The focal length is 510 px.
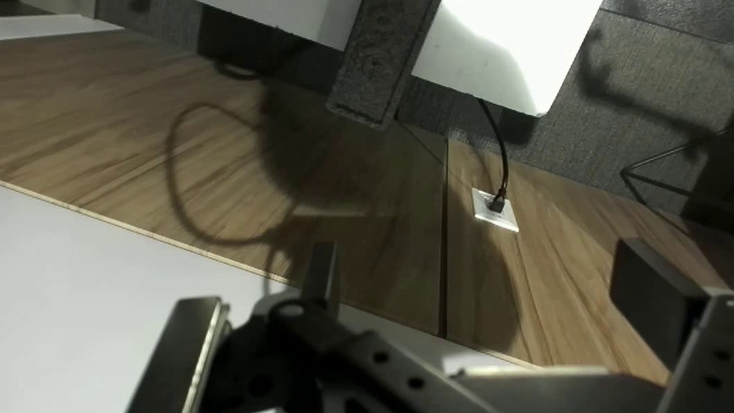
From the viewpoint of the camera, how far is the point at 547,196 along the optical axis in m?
1.176

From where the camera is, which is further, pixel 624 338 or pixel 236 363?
pixel 624 338

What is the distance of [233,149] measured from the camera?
0.879 m

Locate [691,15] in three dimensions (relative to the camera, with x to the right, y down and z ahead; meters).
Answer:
(0.255, -0.150, 0.387)

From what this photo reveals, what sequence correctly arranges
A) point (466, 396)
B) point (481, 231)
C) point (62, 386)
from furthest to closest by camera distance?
point (481, 231)
point (62, 386)
point (466, 396)

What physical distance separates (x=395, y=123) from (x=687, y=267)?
76.9 centimetres

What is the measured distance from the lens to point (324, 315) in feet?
0.370

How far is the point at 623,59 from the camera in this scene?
1261 mm

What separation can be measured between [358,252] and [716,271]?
2.726 feet

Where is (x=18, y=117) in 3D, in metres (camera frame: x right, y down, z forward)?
(-0.502, -0.129, 0.753)

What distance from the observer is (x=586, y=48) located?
1269 millimetres

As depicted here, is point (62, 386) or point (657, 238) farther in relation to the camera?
point (657, 238)

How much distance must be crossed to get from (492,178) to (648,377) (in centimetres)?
62.7

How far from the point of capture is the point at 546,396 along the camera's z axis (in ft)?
0.291

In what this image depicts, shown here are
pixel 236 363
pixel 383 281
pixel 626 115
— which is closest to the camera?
pixel 236 363

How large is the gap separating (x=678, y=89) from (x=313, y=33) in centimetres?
122.0

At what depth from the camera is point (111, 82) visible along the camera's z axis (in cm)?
100.9

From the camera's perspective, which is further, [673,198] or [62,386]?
[673,198]

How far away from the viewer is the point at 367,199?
847mm

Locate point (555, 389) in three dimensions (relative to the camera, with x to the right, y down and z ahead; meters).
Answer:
(0.034, 0.033, 0.090)

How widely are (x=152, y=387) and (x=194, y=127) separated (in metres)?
0.884

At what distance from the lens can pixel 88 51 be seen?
1.144 metres

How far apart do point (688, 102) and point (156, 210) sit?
128.3 centimetres
